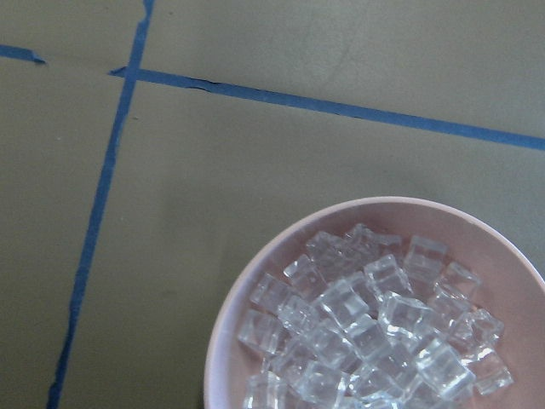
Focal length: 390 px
Between the point at (296, 283) and the point at (295, 52), the nearer to the camera turns out to be the point at (296, 283).
Along the camera's viewing axis, the point at (301, 358) is 9.4in out.
The distance separating the point at (295, 52) and the point at (421, 91) is roughly 4.2in.
Judging by eye, the point at (51, 254) is 11.8in from the camera.
From the viewpoint of this photo, the point at (421, 91) is 12.4in away.
The direct distance between the point at (51, 254) and the point at (464, 190) works out to 12.6in.
The camera sees the point at (464, 190) at a depth of 12.0in.
The depth at the point at (359, 183) is 12.0in.
